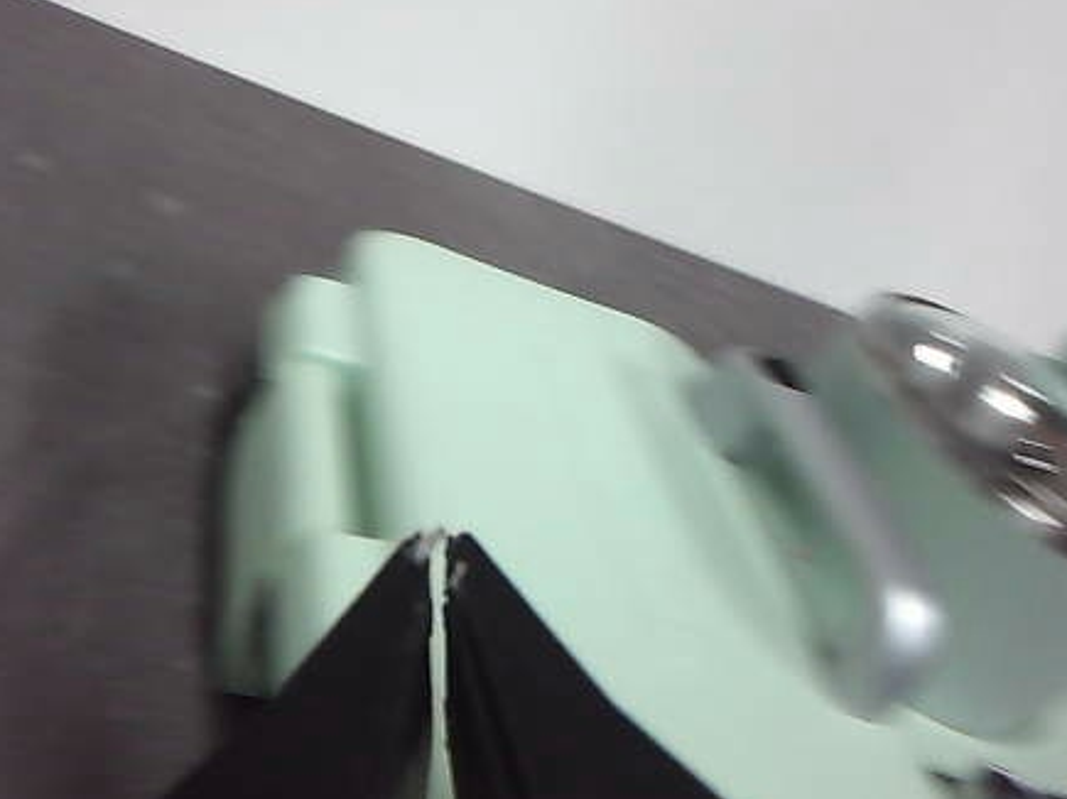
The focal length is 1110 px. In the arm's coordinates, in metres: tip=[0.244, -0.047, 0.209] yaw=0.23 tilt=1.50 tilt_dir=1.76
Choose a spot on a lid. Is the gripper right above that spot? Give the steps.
Lid: pixel (1033, 425)
Going straight down, the gripper lands: below the picture
Offset right in the picture ≈ 0.257 m
Offset up in the picture ≈ 0.254 m
Picture right, in the arm's axes = (cos(yaw), sin(yaw)) = (cos(0.23), sin(0.23)) = (0.974, 0.228)
Picture up, in the arm's axes = (-sin(yaw), cos(yaw)) = (-0.228, 0.974)
Move = offset right × picture right + offset up × picture up = 0.257 × (0.974, 0.228) + 0.254 × (-0.228, 0.974) = (0.192, 0.306) m
New position = tip + move = (0.244, -0.047) + (0.192, 0.306) = (0.436, 0.259) m
Distance to move = √(0.192² + 0.306²) = 0.361 m
Lined up (within 0.02 m)? 0.361 ≥ 0.02, so no
